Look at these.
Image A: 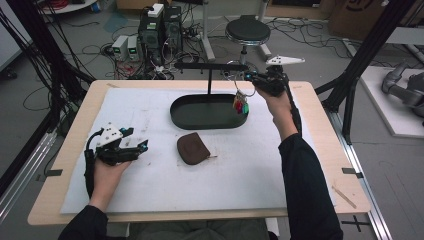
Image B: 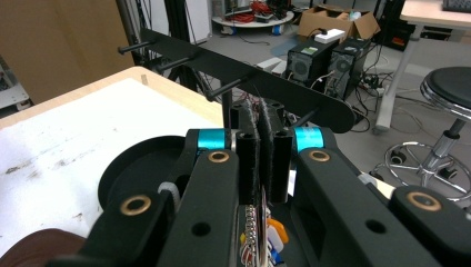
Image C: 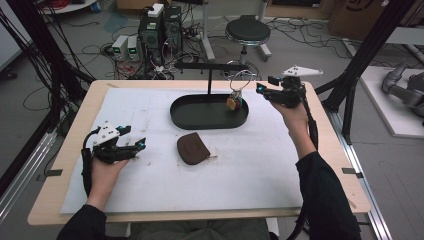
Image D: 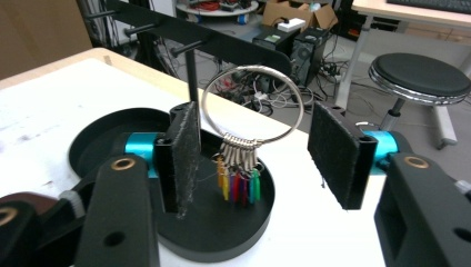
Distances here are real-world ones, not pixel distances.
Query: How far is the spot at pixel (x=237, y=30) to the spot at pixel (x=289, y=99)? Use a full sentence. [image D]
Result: The actual distance between the spot at pixel (x=237, y=30) and the spot at pixel (x=289, y=99) is close to 130.3 cm.
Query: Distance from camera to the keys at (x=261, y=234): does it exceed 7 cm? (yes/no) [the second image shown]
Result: yes
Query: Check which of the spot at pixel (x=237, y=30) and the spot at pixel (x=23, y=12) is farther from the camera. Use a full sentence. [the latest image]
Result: In terms of distance to the camera, between the spot at pixel (x=237, y=30) and the spot at pixel (x=23, y=12) the larger belongs to the spot at pixel (x=237, y=30).
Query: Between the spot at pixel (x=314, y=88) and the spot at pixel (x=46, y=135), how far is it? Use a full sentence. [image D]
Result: Measured point to point, the spot at pixel (x=46, y=135) and the spot at pixel (x=314, y=88) are 166.8 cm apart.
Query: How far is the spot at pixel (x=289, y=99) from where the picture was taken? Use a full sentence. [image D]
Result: The camera is separated from the spot at pixel (x=289, y=99) by 164.5 cm.
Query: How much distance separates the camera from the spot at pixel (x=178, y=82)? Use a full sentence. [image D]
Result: From where the picture was taken, the spot at pixel (x=178, y=82) is about 54.3 cm away.
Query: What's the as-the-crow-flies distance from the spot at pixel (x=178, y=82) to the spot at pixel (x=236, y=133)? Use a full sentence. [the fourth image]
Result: The distance separating the spot at pixel (x=178, y=82) and the spot at pixel (x=236, y=133) is roughly 21.0 cm.
